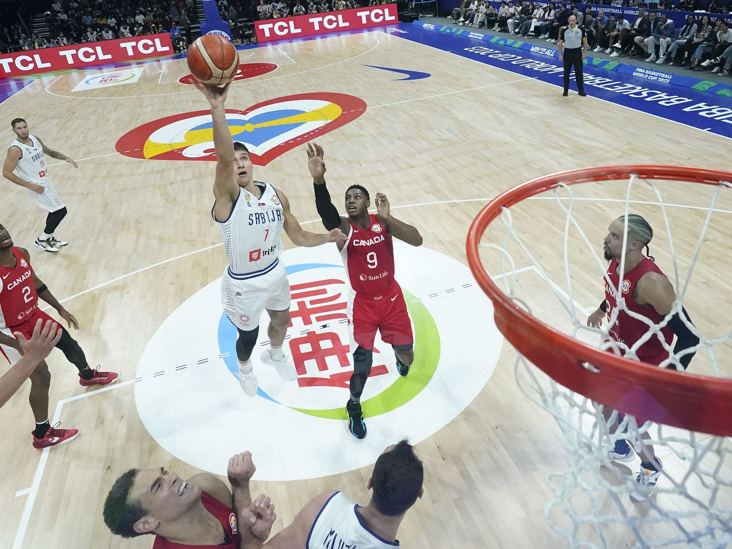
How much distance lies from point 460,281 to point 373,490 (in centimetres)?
354

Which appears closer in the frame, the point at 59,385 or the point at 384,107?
the point at 59,385

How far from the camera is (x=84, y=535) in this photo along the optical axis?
11.5ft

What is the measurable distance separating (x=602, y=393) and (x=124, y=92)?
17.5 meters

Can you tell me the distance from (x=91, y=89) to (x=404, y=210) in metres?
14.5

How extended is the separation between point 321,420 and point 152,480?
6.22 feet

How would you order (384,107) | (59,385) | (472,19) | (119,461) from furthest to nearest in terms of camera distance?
(472,19) > (384,107) > (59,385) > (119,461)

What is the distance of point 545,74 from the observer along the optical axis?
13.7m

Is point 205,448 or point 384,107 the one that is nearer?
point 205,448

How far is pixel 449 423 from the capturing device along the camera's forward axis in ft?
13.4

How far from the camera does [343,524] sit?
8.03ft

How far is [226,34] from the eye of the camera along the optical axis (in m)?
21.5

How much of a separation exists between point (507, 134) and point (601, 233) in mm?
4112

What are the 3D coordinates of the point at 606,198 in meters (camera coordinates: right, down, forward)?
(3.17, -1.00, 7.02)

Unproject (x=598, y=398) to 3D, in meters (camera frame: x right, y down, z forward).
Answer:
(0.85, 0.45, 1.94)

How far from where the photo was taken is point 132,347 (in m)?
5.20

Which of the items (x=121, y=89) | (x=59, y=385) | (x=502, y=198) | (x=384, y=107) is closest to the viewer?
(x=502, y=198)

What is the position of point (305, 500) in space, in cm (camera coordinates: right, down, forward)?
(-40, 153, 360)

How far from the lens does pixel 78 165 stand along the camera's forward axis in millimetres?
10323

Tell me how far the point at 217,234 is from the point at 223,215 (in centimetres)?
374

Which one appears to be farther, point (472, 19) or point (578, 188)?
point (472, 19)

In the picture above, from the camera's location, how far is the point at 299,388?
452cm

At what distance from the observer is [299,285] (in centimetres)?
581
